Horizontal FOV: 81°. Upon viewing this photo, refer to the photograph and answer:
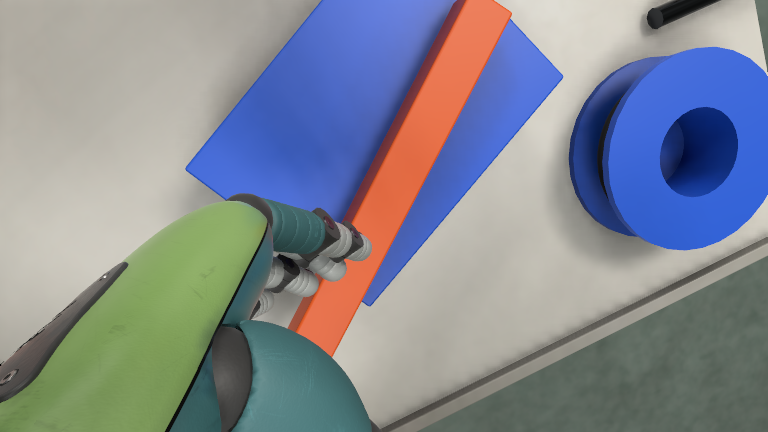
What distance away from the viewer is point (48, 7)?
0.347 meters

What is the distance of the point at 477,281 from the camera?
456 mm

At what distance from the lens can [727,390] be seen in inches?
65.42

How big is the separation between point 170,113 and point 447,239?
0.271 metres

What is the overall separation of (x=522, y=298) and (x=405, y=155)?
0.853 feet

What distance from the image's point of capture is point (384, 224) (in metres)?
0.286

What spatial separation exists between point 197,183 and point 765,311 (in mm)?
1996

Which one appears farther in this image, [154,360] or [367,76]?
[367,76]

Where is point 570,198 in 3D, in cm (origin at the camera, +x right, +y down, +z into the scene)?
(18.8, -1.8, 45.7)

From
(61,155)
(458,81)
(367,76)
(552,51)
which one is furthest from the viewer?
(552,51)

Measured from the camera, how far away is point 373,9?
295 mm

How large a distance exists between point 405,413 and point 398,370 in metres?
0.050

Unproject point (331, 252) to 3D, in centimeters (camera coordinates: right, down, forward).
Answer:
(-2.2, 1.5, 19.1)

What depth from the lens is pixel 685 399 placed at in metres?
1.635

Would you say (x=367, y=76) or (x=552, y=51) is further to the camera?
(x=552, y=51)

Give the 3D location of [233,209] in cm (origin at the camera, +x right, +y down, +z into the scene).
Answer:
(-4.2, -0.2, 12.6)

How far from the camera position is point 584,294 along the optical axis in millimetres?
481

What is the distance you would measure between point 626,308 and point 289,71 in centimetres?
42.4

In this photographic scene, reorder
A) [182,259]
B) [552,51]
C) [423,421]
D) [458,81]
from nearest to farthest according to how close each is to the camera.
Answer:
[182,259] → [458,81] → [552,51] → [423,421]

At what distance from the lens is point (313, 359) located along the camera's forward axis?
3.99 inches

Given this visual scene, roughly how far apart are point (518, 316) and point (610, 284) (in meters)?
0.108

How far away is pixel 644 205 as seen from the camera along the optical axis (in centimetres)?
40.4

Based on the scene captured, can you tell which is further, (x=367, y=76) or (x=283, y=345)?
(x=367, y=76)
